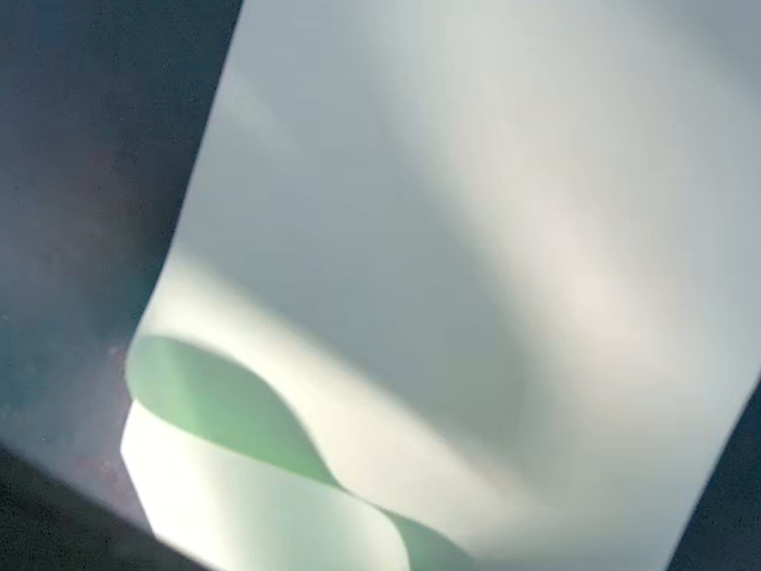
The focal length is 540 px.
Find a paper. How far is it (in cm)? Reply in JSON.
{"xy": [558, 89], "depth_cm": 8.6}
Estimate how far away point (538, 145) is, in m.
0.087
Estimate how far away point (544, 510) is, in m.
0.091
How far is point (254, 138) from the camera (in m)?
0.097
